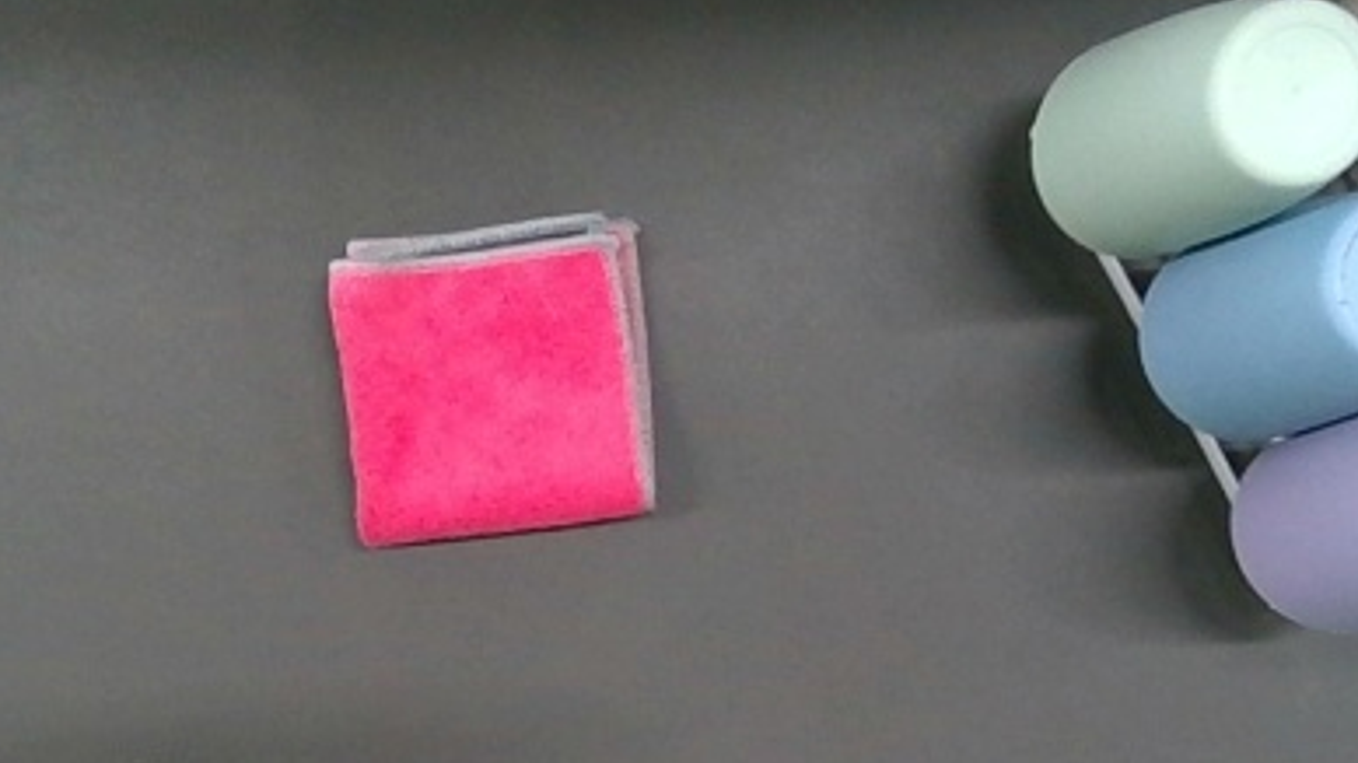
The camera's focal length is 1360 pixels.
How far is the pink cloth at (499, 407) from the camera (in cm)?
54.7
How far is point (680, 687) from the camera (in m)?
0.577
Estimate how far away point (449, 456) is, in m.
0.545
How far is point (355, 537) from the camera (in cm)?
57.3
